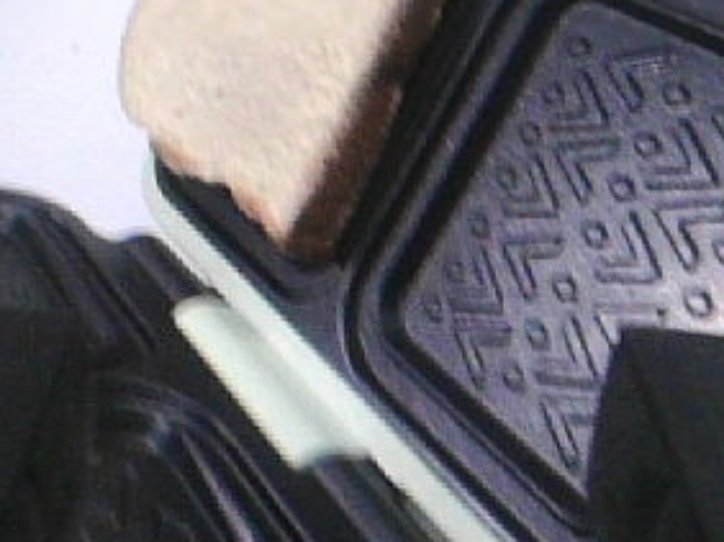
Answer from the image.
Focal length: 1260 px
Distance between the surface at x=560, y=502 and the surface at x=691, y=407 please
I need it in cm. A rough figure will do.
19 centimeters
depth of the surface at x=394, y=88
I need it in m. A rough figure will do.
0.35 meters
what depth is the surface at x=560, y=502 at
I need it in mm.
285 millimeters
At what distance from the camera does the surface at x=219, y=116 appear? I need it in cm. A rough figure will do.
39 centimeters
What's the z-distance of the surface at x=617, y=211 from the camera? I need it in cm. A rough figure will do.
29 centimeters
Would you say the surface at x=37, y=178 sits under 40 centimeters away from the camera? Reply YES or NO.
NO
